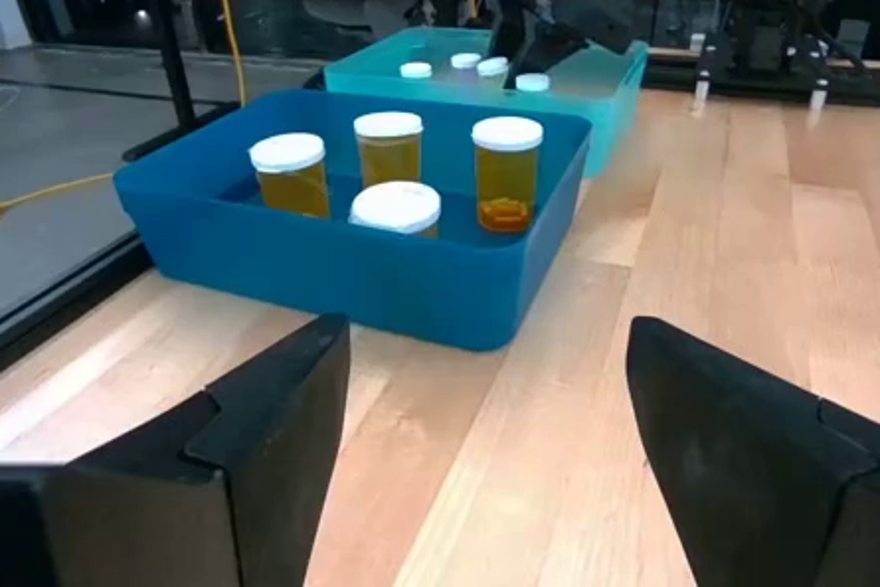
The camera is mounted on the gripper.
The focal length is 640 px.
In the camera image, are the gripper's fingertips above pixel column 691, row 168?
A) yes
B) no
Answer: B) no
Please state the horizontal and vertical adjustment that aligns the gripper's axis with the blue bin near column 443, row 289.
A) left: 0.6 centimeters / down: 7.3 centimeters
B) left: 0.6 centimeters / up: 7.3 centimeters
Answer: A) left: 0.6 centimeters / down: 7.3 centimeters
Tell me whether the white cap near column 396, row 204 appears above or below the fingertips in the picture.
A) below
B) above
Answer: B) above
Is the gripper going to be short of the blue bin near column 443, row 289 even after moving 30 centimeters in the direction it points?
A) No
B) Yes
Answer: A) No
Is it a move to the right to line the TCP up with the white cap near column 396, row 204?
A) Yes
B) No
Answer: B) No
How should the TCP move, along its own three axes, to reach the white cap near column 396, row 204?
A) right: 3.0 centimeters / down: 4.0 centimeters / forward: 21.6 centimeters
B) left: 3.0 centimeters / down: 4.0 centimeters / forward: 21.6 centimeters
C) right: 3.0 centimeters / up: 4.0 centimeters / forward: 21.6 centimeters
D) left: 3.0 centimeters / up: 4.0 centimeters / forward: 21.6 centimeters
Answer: B) left: 3.0 centimeters / down: 4.0 centimeters / forward: 21.6 centimeters
